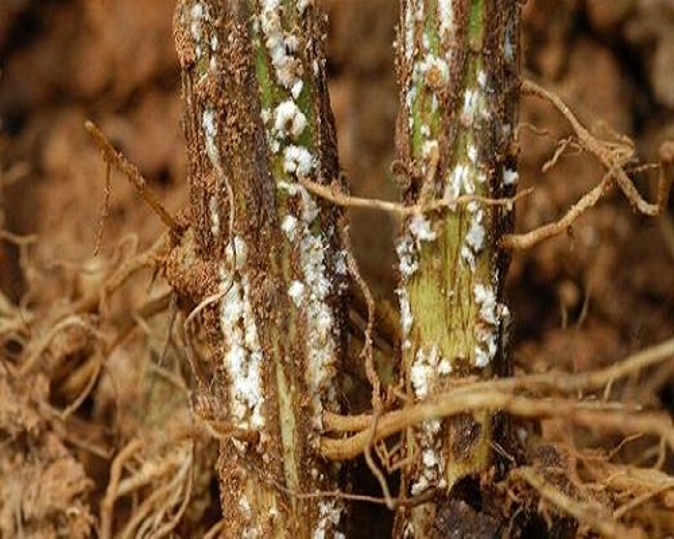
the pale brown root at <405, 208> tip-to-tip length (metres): 0.022
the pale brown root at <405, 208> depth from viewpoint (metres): 0.195
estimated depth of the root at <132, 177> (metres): 0.206
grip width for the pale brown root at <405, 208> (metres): 0.001
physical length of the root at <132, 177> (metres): 0.015
